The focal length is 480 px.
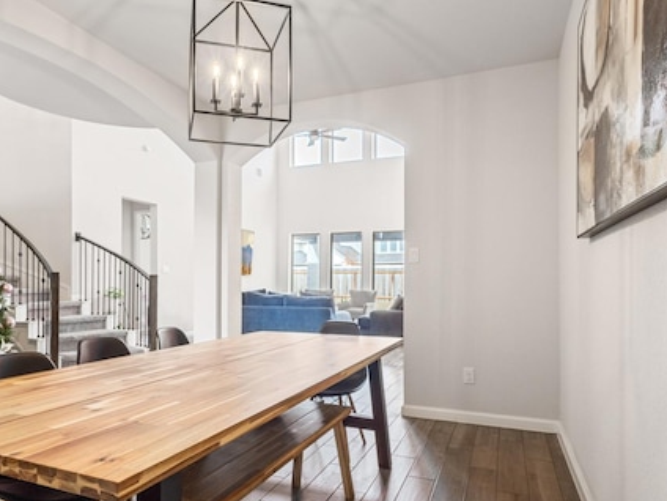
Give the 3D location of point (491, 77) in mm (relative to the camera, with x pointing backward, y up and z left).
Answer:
(-3773, 1265, -1159)

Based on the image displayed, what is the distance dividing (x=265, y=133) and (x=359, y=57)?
4.45 feet

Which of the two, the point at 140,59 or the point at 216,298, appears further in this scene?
the point at 216,298

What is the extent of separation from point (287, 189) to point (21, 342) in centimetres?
711

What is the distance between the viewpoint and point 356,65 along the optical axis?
3.66m

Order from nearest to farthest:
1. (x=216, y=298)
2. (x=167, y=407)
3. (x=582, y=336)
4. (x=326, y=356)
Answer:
(x=167, y=407) < (x=326, y=356) < (x=582, y=336) < (x=216, y=298)

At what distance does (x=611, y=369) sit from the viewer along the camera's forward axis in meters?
1.92

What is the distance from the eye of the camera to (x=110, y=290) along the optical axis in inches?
273

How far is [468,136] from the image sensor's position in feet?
12.5

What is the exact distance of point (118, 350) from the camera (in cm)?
238

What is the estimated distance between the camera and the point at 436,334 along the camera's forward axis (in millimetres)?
3804

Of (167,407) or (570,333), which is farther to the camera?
(570,333)

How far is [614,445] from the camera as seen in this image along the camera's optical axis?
183cm

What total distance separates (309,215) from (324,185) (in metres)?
0.76

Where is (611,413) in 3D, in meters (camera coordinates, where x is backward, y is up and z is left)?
(-1.90, -0.63, -1.06)

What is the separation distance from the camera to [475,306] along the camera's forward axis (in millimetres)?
3706

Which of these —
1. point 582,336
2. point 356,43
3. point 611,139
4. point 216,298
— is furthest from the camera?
point 216,298

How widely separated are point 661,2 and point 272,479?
2.48m

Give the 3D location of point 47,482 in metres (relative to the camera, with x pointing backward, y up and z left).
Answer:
(-0.79, -0.41, 0.50)

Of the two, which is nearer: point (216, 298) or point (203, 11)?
point (203, 11)

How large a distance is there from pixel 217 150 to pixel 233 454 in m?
3.54

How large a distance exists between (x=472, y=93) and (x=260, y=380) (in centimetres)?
301

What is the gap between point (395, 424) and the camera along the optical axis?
359 centimetres
